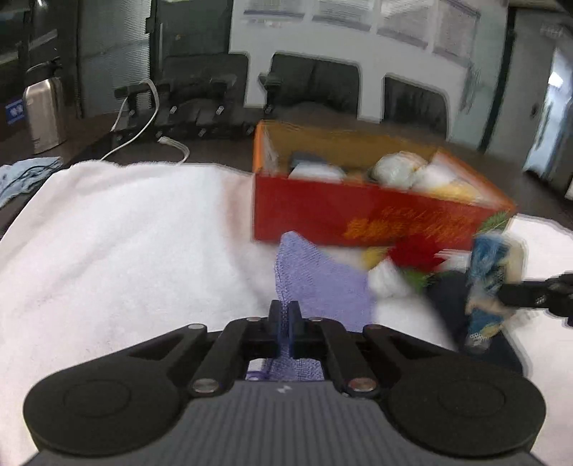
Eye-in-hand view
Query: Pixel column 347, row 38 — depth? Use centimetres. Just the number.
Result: 208.5
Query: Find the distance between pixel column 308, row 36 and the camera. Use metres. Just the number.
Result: 2.093
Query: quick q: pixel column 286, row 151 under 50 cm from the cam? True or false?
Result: True
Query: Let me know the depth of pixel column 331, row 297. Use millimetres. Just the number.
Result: 192
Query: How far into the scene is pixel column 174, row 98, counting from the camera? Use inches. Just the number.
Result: 18.0
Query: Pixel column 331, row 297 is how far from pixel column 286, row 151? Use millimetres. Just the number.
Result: 295
